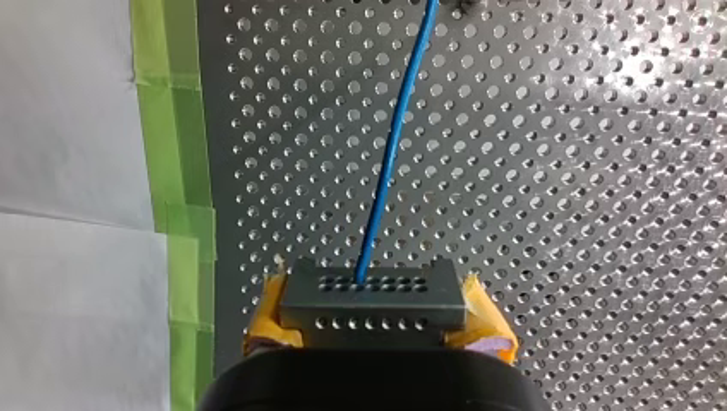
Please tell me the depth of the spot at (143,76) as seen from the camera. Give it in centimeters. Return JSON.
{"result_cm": 38.8}
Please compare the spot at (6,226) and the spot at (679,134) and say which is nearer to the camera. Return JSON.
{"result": "spot at (679,134)"}
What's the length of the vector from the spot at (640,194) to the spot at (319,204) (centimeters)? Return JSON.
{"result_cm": 24.2}
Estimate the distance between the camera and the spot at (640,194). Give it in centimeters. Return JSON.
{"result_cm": 38.5}
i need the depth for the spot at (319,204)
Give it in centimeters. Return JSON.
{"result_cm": 40.8}
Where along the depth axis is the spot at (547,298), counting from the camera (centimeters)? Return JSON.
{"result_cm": 42.0}
